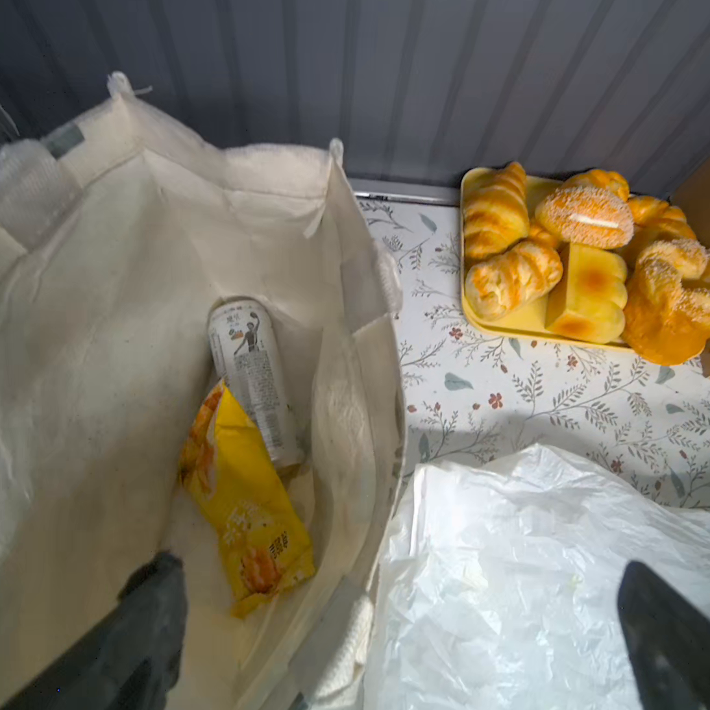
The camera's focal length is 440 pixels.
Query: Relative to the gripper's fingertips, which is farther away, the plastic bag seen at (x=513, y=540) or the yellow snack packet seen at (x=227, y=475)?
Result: plastic bag
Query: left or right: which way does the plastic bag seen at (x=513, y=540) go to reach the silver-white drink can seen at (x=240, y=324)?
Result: left
